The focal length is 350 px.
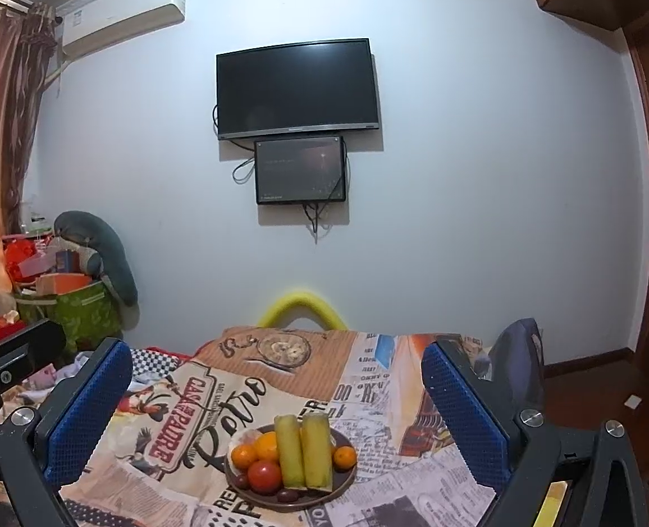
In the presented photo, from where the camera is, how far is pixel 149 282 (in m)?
1.658

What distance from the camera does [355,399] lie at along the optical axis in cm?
67.3

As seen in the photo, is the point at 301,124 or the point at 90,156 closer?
the point at 301,124

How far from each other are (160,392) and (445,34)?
183.2 cm

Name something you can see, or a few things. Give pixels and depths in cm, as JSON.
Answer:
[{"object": "dark round plate", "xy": [344, 484], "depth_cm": 40.5}, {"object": "newspaper-print cloth", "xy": [397, 520], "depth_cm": 34.8}, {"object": "red tomato", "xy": [264, 476], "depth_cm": 39.5}]

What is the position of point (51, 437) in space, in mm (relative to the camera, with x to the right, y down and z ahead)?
(-68, 48, 61)

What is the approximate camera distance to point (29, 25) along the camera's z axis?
3.823 ft

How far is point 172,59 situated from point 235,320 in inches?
55.78

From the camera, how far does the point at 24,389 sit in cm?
70.4

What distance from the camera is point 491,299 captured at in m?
1.569

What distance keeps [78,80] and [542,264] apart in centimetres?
283.7

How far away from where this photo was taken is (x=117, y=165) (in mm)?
1575

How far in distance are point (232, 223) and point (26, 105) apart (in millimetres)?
1567

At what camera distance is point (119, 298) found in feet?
5.179

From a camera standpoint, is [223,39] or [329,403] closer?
[329,403]

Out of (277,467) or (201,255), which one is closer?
(277,467)

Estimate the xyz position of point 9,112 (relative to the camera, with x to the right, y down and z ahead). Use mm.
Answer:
(-1817, -887, 1254)

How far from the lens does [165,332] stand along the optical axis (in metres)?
1.701
